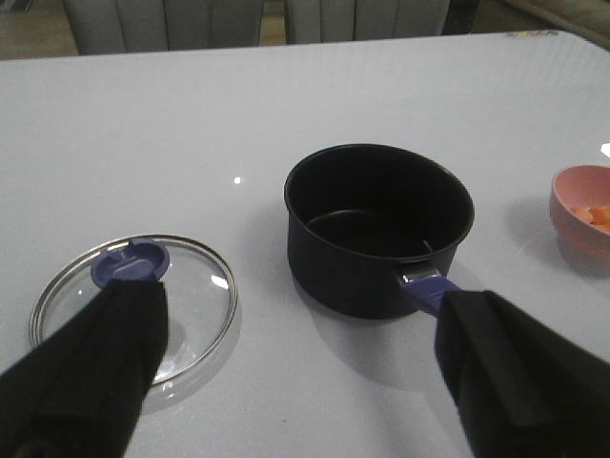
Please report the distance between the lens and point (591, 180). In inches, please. roughly 21.1 in
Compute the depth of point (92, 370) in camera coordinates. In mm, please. roughly 78 mm
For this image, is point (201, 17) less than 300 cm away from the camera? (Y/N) Y
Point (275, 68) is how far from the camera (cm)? roughly 84.2 cm
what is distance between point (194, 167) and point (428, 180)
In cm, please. roughly 29.4 cm
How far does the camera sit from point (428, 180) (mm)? roughly 473 mm
